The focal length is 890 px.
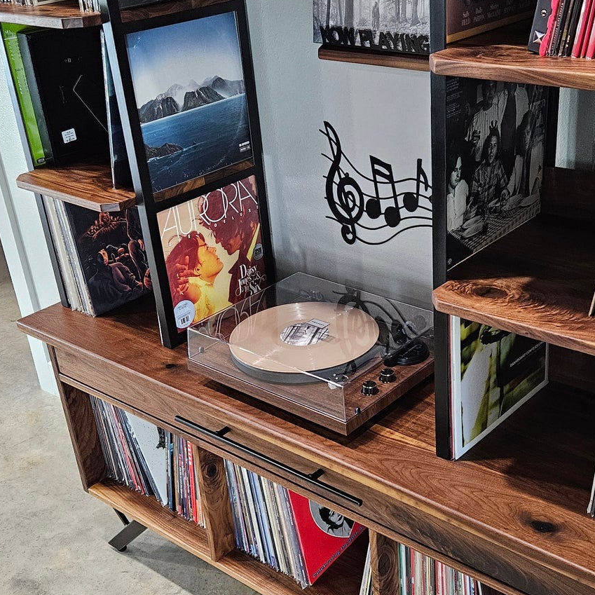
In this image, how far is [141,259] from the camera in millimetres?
2036

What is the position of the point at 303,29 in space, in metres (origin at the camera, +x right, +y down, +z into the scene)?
(0.01, -0.51, 1.72)

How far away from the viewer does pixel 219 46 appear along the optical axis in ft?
5.73

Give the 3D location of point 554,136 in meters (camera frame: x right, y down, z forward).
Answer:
(0.41, -0.26, 1.43)

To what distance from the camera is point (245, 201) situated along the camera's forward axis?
189 cm

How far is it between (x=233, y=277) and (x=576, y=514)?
0.92m

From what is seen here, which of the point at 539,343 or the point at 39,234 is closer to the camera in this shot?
the point at 539,343

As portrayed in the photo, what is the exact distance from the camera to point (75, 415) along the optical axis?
2.09 m

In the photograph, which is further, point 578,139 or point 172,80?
point 172,80

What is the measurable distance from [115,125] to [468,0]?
768 millimetres

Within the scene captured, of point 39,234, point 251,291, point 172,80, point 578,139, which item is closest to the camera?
point 578,139

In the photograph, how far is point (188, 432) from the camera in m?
1.77

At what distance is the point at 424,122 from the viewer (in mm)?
1603

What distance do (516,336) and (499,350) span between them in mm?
64

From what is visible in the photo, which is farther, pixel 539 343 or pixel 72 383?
pixel 72 383

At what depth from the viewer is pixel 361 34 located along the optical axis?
5.00ft

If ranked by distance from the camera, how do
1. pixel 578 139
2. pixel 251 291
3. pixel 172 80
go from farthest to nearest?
pixel 251 291 > pixel 172 80 > pixel 578 139

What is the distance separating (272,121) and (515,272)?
0.76 meters

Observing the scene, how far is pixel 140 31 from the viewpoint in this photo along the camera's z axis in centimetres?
161

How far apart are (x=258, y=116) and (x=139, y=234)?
1.25 feet

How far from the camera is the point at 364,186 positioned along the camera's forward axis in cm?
177

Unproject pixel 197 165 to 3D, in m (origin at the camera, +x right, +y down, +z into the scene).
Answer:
(-0.19, -0.26, 1.78)

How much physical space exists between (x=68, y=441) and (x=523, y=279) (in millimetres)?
1851
